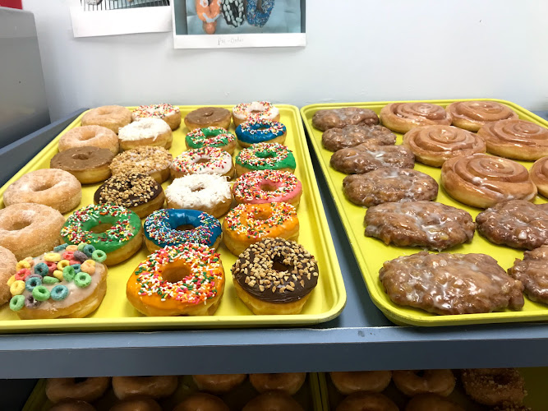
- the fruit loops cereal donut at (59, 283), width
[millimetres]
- Maybe 95 millimetres.
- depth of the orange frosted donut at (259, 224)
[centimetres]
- It's 58.3 centimetres away.
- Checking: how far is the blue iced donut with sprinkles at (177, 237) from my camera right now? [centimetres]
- About 56.8 centimetres.
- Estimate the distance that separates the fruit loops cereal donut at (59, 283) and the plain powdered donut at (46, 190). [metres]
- Close to 0.179 metres.
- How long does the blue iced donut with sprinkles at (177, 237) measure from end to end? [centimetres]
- I make the blue iced donut with sprinkles at (177, 237) about 8.3 centimetres.
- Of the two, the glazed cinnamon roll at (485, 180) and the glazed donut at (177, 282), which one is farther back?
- It would be the glazed cinnamon roll.
